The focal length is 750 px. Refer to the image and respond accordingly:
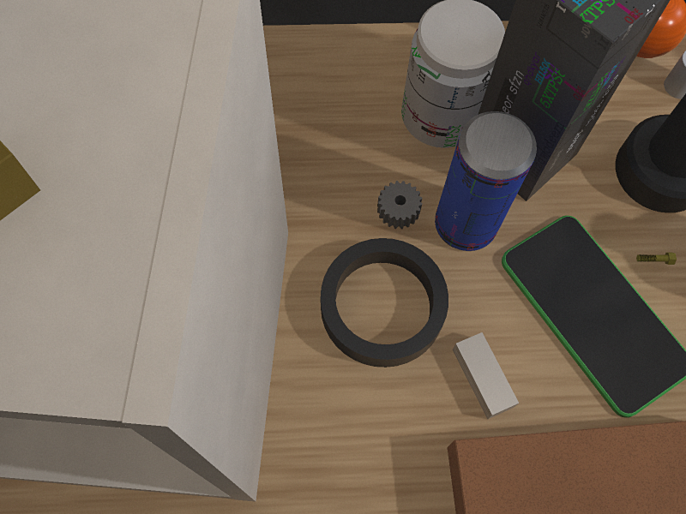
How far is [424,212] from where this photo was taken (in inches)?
25.07

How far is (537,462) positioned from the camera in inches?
20.59

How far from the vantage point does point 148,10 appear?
0.312 meters

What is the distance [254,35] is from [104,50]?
8.1 centimetres

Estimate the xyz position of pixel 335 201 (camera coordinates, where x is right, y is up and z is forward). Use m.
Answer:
(-0.006, 0.047, 0.639)

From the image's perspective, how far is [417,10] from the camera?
1.469m

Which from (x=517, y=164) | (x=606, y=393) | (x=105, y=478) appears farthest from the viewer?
(x=606, y=393)

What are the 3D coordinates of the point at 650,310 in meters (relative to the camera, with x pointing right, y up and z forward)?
(0.244, -0.043, 0.598)

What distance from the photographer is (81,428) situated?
21.63 inches

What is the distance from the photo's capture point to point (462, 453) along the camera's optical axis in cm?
52.4

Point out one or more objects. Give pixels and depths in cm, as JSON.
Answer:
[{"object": "gear", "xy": [398, 198], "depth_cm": 62.8}, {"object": "block", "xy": [484, 375], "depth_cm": 56.6}, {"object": "jar", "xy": [449, 69], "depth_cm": 55.8}, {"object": "bolt", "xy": [658, 258], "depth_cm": 61.7}]

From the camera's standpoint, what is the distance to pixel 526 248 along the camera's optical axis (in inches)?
24.29

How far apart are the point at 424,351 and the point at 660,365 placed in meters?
0.183

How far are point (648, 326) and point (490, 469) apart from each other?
7.14 inches

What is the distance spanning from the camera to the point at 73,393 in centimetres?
25.1

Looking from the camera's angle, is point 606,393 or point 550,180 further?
point 550,180

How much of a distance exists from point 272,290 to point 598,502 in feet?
0.877

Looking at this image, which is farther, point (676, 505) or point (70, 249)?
point (676, 505)
